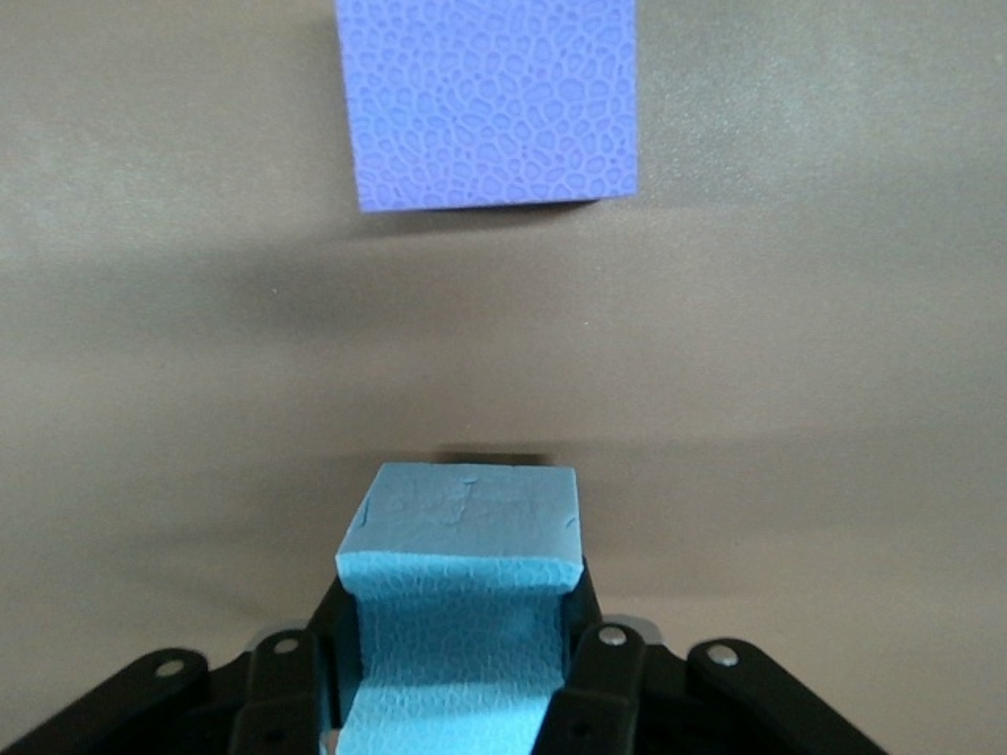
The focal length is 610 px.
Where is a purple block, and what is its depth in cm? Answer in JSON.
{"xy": [486, 99], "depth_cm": 11.8}
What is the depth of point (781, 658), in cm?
21.7
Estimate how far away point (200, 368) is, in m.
0.194
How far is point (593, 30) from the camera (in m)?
0.115
